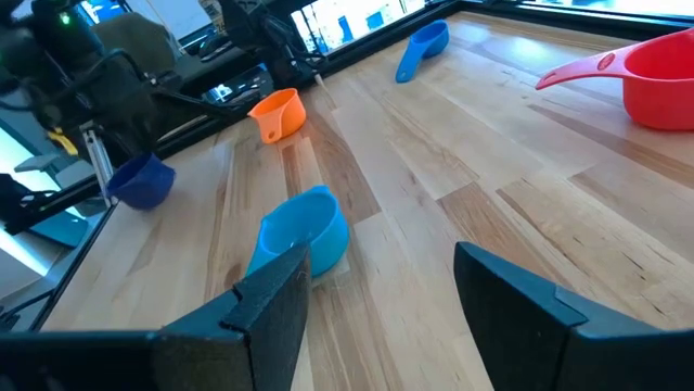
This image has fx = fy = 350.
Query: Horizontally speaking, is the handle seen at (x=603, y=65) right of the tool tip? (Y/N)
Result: Y.
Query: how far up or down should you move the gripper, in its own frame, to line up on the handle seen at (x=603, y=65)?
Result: 55 mm up.
